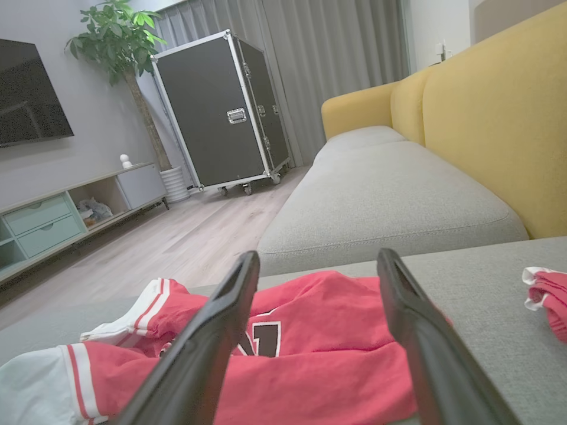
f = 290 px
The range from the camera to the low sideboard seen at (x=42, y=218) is 78 inches.
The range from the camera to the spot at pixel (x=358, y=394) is 7 inches.
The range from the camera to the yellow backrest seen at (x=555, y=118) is 17 inches.
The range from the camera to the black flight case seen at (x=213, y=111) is 103 inches.
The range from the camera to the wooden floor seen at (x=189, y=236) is 80 inches.
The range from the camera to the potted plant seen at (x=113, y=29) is 109 inches.
